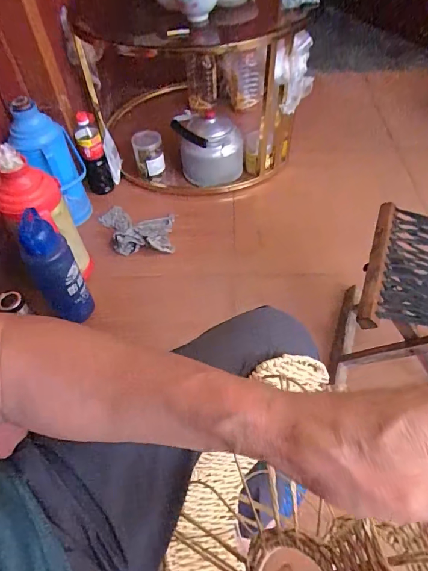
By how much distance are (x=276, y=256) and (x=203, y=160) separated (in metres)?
0.38

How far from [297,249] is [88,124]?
0.71 metres

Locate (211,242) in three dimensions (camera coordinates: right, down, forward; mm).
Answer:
(-9, -127, 1174)

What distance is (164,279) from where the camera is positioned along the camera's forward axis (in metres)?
1.17

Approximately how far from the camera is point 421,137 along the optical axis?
1.45m

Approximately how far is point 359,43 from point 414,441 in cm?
179.3

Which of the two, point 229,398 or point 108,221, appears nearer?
point 229,398

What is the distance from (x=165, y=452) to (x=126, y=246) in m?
0.81

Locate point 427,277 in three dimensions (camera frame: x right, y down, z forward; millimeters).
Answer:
(383, -13, 715)

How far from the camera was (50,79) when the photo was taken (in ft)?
3.36

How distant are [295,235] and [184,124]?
486 millimetres

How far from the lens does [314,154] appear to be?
4.376 ft

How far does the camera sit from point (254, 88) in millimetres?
1480

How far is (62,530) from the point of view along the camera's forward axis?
346 mm

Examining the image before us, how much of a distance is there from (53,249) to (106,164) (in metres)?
0.50

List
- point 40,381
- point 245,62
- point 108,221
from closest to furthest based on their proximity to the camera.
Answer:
point 40,381
point 108,221
point 245,62

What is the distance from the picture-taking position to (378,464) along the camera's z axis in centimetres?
18.6

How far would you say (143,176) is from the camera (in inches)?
53.45

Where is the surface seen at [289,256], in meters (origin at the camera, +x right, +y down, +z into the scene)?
(0.218, -0.081, 1.137)

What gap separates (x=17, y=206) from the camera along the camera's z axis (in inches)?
34.63

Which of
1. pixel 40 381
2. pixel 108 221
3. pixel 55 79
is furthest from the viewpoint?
pixel 108 221

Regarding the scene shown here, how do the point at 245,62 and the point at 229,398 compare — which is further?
the point at 245,62
